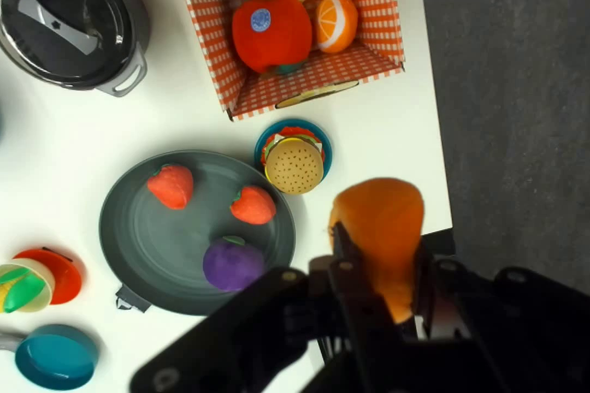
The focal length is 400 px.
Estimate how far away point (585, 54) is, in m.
1.260
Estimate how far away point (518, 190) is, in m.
1.463
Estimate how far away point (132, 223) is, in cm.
53.3
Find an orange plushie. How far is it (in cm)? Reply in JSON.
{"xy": [383, 213], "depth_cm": 14.9}
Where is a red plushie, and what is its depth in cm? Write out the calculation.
Position in the image: (272, 36)
Edge pixels: (232, 37), (312, 37)
Size in pixels = 312 - 232 = 80 px
Physical size ≈ 7.9 cm
Distance from the camera = focal length × physical size / size in pixels = 400 × 7.9 / 80 = 39.5 cm
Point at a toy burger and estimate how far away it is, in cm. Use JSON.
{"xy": [294, 164], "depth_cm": 46.4}
